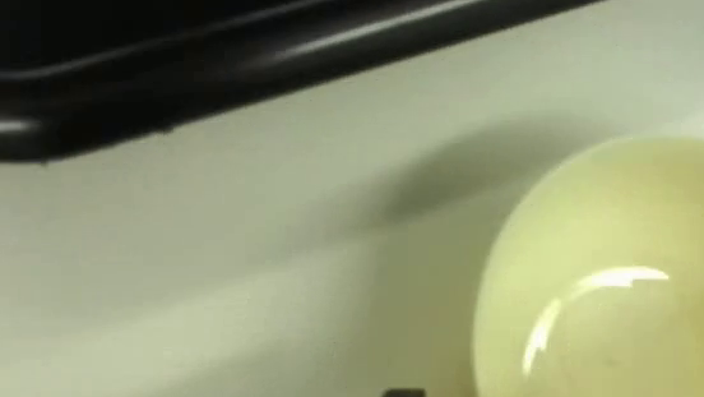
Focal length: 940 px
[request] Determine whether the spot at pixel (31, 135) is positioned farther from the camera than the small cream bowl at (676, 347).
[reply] no
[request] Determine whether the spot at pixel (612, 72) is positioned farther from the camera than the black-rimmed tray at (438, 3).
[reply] yes
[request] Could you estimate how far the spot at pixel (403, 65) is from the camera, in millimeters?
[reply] Maybe 209 millimeters.
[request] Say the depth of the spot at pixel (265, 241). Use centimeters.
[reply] The spot at pixel (265, 241) sits about 19.6 centimeters away.
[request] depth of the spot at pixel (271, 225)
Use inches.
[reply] The depth is 7.8 inches.
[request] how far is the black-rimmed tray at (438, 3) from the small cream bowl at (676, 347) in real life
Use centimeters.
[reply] Roughly 9.0 centimeters.
